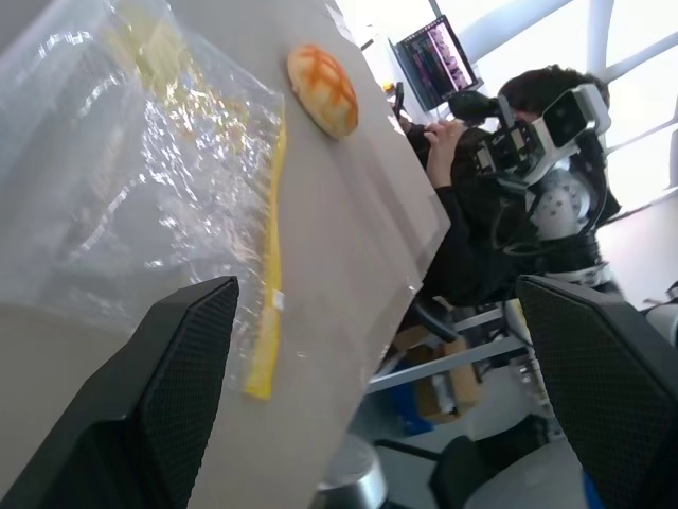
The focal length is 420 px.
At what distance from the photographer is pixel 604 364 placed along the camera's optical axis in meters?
0.070

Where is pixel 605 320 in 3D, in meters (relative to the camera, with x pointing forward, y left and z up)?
(0.071, -0.046, -0.011)

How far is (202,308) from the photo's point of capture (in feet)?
0.261

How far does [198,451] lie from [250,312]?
0.123 meters

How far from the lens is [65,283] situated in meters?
0.130

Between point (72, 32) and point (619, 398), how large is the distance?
0.232 metres

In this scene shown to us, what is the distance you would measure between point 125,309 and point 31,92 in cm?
8.8

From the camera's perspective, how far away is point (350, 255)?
12.74 inches

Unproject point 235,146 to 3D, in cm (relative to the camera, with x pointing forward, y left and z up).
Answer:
(25.1, 6.2, 6.8)

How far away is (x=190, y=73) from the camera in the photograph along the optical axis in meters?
0.245

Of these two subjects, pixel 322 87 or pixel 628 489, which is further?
pixel 322 87

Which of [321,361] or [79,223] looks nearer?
[79,223]

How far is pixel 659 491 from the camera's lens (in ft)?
0.197

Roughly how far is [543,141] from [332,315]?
0.280 m

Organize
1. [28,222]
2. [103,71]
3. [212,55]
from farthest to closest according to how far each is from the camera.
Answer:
1. [212,55]
2. [103,71]
3. [28,222]

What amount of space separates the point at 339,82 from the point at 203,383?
0.376m

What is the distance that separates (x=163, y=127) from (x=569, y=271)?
40.1 cm

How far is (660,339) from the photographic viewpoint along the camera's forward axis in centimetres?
6.6

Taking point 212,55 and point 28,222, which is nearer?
point 28,222

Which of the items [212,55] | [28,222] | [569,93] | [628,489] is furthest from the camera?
[569,93]

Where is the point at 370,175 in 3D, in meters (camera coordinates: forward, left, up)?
(0.454, -0.035, 0.091)

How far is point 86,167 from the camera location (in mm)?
155

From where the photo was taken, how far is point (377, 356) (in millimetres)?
289
